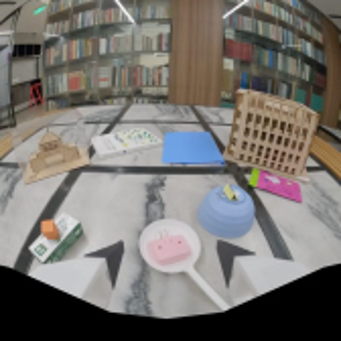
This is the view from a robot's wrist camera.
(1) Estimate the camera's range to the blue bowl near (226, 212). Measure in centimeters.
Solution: 36.4 cm
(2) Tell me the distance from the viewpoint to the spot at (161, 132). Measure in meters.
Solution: 0.935 m
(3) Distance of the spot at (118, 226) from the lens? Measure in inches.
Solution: 15.3 in
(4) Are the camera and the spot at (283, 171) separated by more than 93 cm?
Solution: no
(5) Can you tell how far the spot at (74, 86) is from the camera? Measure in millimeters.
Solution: 2068 mm
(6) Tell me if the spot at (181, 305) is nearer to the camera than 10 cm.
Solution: no
